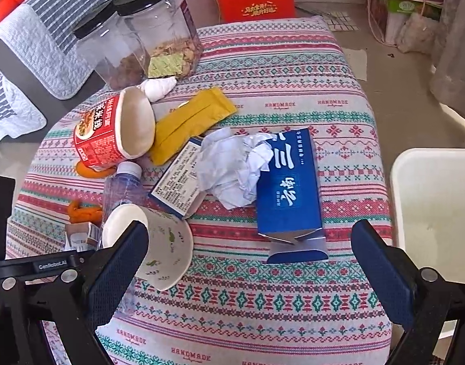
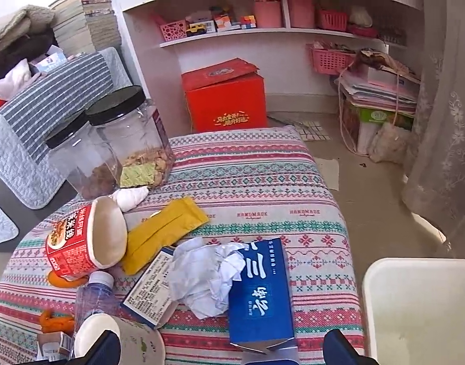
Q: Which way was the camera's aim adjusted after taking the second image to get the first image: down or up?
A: down
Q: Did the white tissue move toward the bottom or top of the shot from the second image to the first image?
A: top
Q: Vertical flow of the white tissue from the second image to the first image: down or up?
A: up
